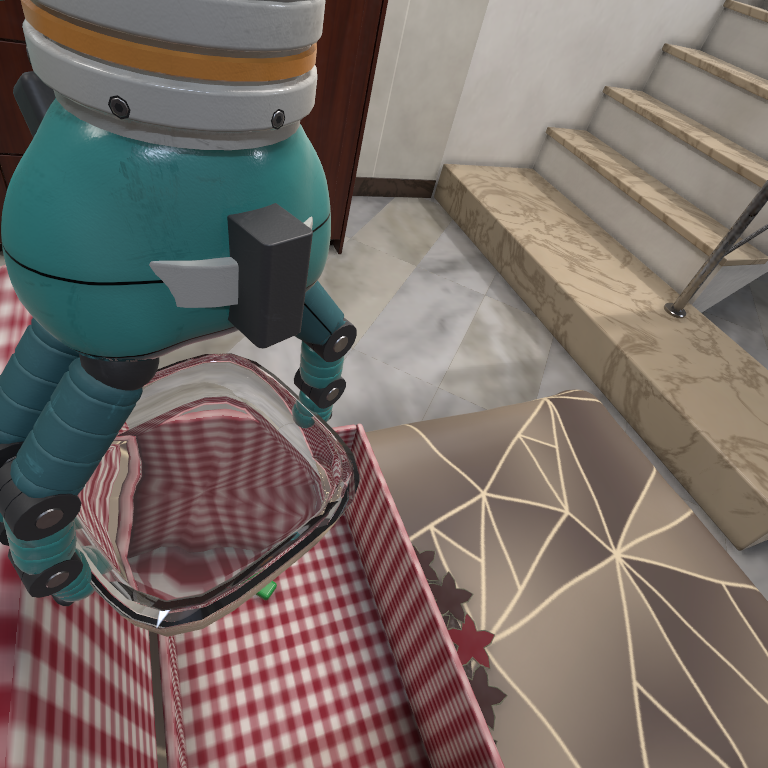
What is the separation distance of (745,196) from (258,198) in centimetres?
240.6

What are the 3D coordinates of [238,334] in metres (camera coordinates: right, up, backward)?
(-0.437, 0.149, -1.541)

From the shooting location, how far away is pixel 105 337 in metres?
0.121

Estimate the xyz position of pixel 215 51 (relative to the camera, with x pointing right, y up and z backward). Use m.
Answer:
(-0.031, 0.061, -0.094)

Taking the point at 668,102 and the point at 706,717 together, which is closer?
the point at 706,717

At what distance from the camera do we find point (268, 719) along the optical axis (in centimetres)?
51.9

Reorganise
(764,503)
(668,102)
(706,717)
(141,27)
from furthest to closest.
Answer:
(668,102), (764,503), (706,717), (141,27)

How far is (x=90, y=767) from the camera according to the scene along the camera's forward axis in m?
0.235

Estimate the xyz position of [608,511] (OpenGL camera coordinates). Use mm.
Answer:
(358, -203, -819)

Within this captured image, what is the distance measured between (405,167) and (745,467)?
1.776 m

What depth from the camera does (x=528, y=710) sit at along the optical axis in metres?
0.588

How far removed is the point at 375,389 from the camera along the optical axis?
4.939ft

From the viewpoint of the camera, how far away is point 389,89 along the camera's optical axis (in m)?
2.058

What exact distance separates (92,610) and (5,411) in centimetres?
18.7

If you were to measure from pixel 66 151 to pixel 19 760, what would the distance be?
0.201m

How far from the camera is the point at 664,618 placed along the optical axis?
2.323ft

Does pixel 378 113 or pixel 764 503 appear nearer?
pixel 764 503

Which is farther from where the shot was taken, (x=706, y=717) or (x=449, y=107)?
(x=449, y=107)

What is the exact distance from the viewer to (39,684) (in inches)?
7.99

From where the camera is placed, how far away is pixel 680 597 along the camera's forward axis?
737 mm

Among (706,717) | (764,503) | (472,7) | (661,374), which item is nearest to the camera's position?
(706,717)

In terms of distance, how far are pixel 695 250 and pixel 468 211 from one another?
35.62 inches

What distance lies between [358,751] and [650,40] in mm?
2941
